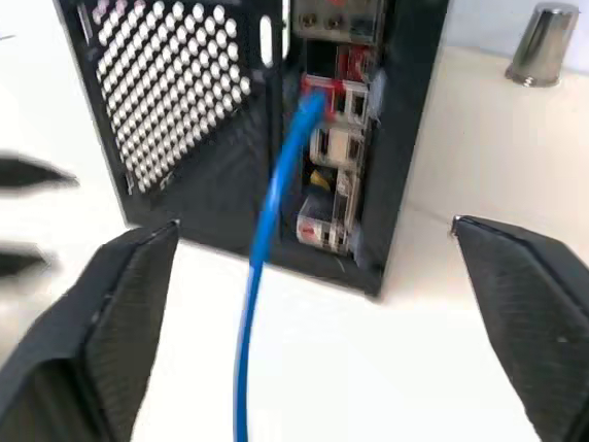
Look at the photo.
For the metal cylinder at <542, 42>, the width is 4.7 centimeters.
Looking at the metal cylinder at <542, 42> and the port at <323, 91>, the one further back is the metal cylinder.
